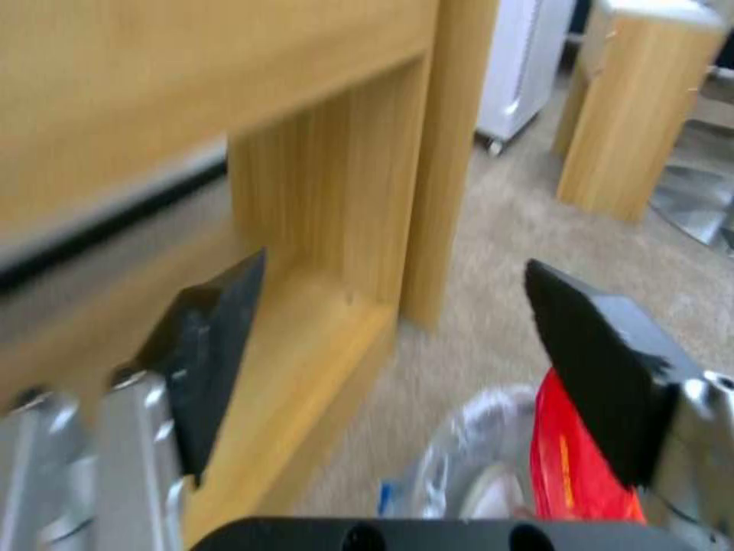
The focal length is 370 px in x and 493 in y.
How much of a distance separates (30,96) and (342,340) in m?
0.466

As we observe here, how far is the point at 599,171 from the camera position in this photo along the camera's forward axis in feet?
3.408

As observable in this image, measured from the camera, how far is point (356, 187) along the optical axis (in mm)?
567

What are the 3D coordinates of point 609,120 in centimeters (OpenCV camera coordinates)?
(65.1, -31.3, 98.1)

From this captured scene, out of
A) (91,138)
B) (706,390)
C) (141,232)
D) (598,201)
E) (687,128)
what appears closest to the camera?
(706,390)

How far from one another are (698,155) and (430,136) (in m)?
1.386

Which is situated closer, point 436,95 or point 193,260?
point 436,95

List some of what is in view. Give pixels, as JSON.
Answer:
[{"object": "red wrapper", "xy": [569, 459]}, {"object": "crinkly plastic bag", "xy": [474, 441]}]

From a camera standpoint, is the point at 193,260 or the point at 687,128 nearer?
the point at 193,260

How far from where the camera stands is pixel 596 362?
9.8cm

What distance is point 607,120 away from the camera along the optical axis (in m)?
0.983

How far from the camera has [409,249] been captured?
666mm

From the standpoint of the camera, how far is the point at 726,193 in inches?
45.58

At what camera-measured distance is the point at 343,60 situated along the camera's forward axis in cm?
31.4

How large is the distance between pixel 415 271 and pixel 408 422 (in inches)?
7.84

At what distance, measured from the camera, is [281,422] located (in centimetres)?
48.9

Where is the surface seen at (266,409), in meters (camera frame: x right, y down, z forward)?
(-0.132, 0.133, 0.499)
